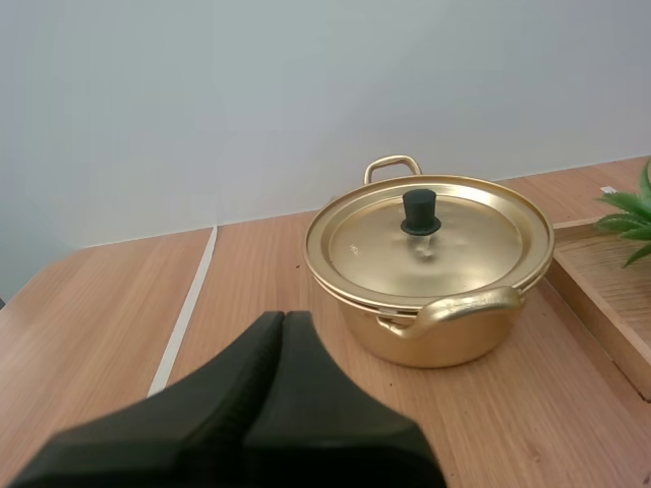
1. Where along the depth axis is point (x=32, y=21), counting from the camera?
The distance from the camera to point (x=32, y=21) is 37.7 cm.
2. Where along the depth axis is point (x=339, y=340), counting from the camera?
The distance from the camera to point (x=339, y=340) is 30.8 cm.
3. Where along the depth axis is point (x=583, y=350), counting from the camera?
The distance from the camera to point (x=583, y=350) is 26.3 cm.
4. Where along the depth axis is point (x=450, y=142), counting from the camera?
The distance from the camera to point (x=450, y=142) is 46.5 cm.
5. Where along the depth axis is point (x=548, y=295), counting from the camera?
The distance from the camera to point (x=548, y=295) is 31.1 cm.
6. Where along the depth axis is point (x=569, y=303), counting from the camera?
The distance from the camera to point (x=569, y=303) is 29.7 cm.
